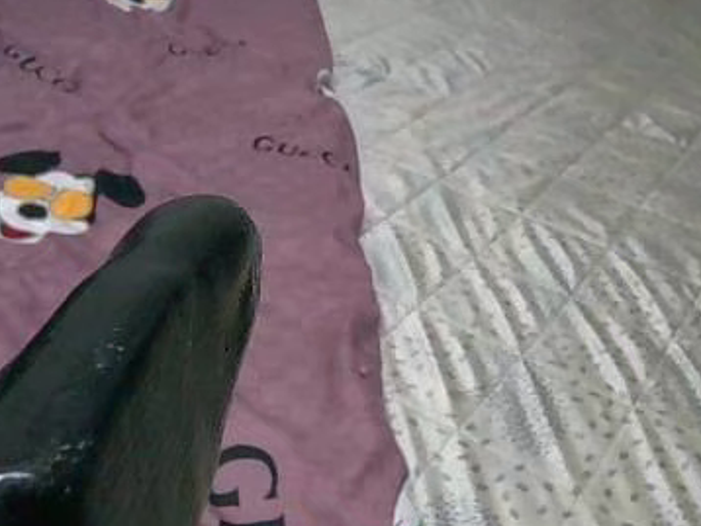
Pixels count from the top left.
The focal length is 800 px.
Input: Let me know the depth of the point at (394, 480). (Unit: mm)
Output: about 490 mm
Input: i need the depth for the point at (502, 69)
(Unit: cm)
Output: about 106.2 cm
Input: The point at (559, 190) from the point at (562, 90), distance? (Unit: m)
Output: about 0.259 m
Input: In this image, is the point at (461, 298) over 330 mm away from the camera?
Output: yes
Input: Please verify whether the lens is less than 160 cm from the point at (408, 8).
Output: yes
